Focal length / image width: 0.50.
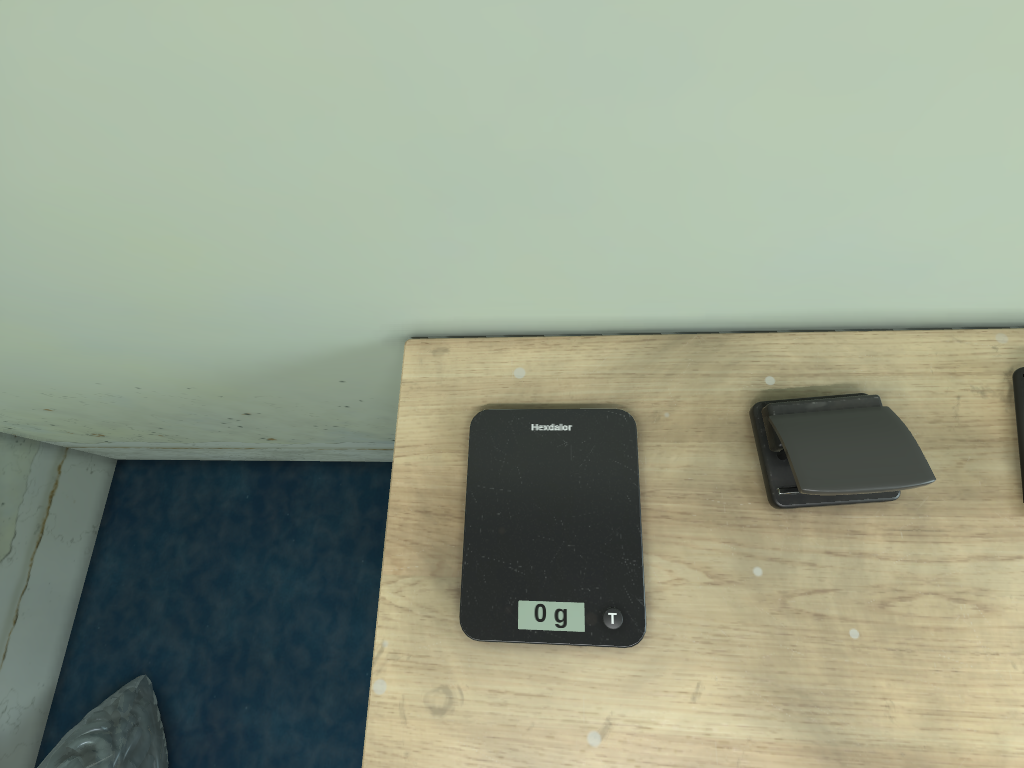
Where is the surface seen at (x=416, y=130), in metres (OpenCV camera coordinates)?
(-0.058, -0.153, 0.320)

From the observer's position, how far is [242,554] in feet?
4.436

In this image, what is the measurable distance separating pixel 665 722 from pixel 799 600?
0.531 ft

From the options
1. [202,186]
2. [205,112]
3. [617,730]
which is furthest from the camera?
[617,730]

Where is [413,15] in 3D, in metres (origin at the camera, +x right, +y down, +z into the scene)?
(-0.047, -0.176, 0.253)

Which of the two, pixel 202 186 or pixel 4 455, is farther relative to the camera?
pixel 4 455

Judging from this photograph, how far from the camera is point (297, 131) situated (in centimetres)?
32.3

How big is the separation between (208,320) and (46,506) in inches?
43.48

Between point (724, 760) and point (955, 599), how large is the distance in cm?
24.8

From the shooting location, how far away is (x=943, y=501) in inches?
19.44

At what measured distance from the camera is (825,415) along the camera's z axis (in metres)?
0.487

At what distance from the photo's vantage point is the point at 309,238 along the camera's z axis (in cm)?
43.1

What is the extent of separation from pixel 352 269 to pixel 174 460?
1.295 meters

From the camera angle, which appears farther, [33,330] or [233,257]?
[33,330]

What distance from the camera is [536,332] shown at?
59.3 cm

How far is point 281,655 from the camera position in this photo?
1.264 meters

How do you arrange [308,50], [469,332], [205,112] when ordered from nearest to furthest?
1. [308,50]
2. [205,112]
3. [469,332]

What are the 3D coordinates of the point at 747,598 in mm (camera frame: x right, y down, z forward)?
(216, 196, 484)

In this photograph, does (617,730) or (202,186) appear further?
(617,730)

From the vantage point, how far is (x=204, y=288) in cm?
51.7

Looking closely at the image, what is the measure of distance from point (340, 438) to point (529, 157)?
92.6 cm

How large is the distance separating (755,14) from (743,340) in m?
0.366

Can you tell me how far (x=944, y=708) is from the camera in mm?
443
